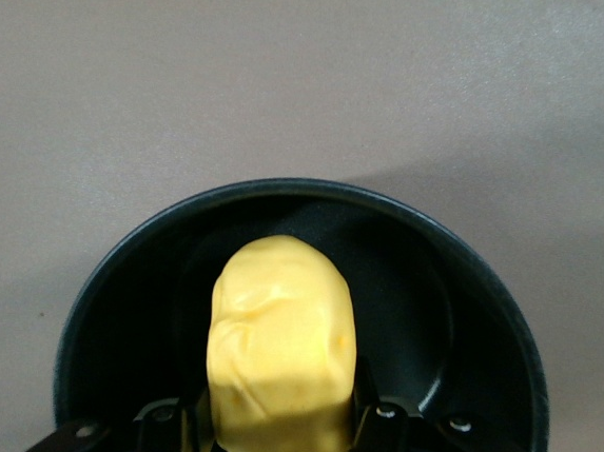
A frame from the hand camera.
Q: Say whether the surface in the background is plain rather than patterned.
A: Yes, the background surface is plain.
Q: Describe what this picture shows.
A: A smooth, rounded yellow object at the bottom edge of the view is in front of or inside a dark round container on a plain greyish surface, with dark gripper parts beside it.
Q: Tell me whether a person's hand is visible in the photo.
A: No, none is visible.
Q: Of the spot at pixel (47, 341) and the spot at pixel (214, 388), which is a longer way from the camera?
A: the spot at pixel (47, 341)
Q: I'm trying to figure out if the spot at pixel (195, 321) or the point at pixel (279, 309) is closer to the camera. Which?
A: the point at pixel (279, 309)
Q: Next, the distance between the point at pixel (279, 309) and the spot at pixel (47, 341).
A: 19.0 centimeters
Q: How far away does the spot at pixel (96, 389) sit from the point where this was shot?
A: 13.8 centimeters
